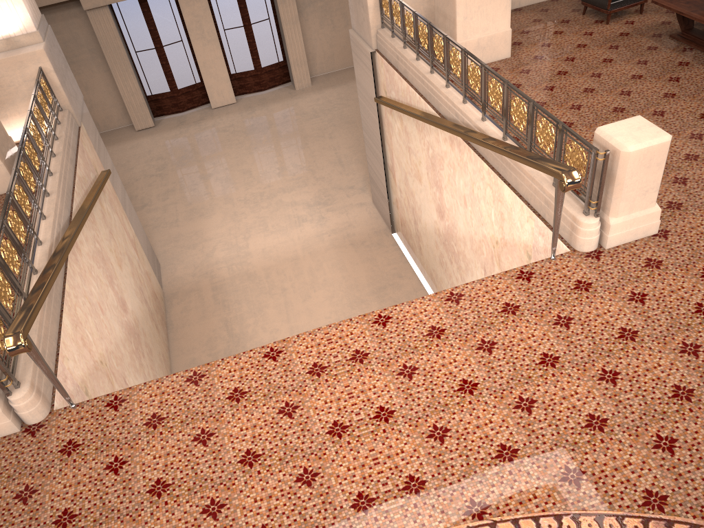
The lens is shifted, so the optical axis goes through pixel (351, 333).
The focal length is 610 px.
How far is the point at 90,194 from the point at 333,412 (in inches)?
173

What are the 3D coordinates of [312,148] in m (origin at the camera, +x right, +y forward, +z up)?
(-0.83, 12.72, 3.88)

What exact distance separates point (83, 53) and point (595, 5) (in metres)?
11.2

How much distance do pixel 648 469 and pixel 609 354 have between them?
855 millimetres

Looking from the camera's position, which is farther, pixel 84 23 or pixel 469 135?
pixel 84 23

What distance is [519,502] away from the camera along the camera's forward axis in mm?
3266

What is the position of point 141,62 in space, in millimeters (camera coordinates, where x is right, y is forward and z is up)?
(-4880, 14026, 6283)

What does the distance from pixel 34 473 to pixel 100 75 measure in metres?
12.9

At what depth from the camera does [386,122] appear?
869cm

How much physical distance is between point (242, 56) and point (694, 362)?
13.6m

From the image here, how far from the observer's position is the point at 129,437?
3975mm

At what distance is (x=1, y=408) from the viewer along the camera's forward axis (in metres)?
4.03

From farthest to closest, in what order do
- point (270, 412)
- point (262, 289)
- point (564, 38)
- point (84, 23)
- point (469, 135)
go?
point (84, 23) → point (262, 289) → point (564, 38) → point (469, 135) → point (270, 412)

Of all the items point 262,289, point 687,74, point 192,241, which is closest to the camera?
point 687,74

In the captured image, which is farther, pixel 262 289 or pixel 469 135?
pixel 262 289

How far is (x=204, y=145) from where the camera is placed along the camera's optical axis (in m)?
13.6

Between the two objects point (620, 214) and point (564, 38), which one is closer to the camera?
point (620, 214)

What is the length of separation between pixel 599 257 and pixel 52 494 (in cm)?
411

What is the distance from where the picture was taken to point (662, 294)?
4.20 m

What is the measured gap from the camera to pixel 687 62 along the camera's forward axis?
6.60 metres

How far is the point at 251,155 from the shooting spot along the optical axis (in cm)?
1289

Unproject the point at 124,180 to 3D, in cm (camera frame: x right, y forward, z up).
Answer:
(-485, 1293, 327)

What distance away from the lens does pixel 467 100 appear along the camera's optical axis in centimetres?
601
